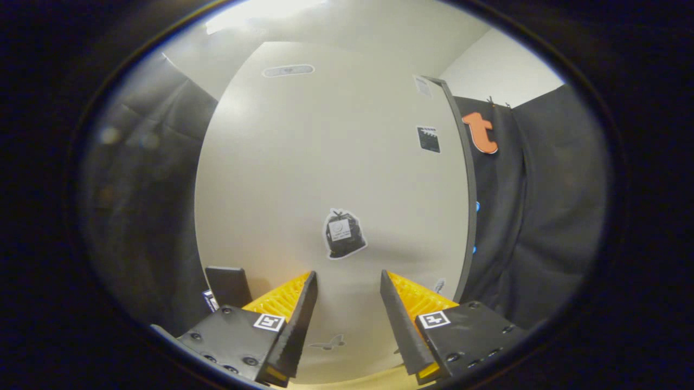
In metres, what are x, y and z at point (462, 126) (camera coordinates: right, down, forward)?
(0.213, -0.166, 0.262)

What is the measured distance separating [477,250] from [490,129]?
2.368ft

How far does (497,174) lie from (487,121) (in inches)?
13.37

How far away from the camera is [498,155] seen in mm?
643

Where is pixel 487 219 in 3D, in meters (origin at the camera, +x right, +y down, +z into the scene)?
(0.653, 0.097, 0.666)

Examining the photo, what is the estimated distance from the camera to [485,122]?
2.125 feet

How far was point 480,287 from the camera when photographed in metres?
0.667

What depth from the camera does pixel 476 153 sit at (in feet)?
2.214

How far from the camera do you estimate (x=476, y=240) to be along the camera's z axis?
67.9 cm

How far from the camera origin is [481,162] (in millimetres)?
671

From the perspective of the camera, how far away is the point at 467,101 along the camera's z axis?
0.665 metres

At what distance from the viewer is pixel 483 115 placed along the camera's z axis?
2.124 ft

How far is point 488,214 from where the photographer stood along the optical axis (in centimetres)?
66.5

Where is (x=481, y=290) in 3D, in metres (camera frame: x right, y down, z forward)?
(0.727, 0.568, 0.664)
